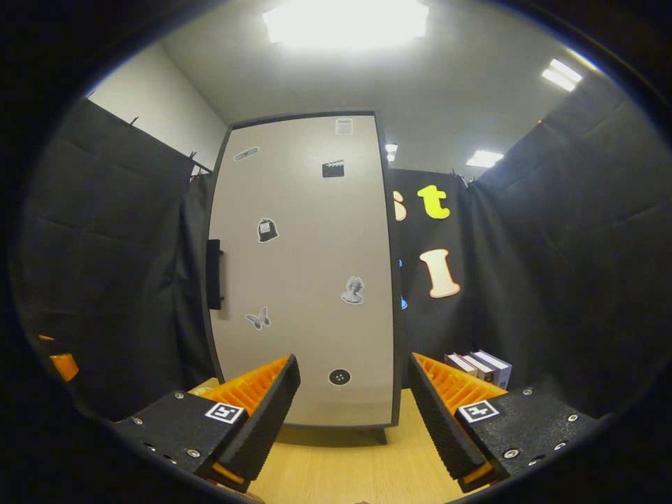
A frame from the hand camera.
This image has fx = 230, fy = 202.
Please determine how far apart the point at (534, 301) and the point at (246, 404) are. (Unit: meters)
0.862 meters
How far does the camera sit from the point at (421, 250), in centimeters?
It's 121.9 centimeters away.
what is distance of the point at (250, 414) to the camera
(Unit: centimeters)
Roughly 7.2 centimeters from the viewpoint.
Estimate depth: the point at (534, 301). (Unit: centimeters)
Its depth is about 52.7 centimeters.
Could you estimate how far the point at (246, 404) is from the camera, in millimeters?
Roughly 80 millimeters from the viewpoint.
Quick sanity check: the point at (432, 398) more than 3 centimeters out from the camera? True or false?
true
